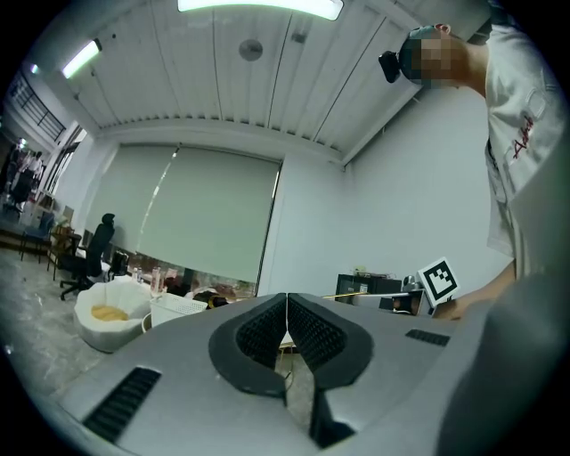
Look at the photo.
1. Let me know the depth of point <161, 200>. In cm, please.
147.2 cm.
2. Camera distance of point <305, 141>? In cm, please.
182.7 cm.
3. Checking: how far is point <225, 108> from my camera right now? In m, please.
1.419 m.
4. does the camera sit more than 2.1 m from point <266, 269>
No.
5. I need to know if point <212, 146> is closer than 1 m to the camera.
No.
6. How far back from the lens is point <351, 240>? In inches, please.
65.7 in.
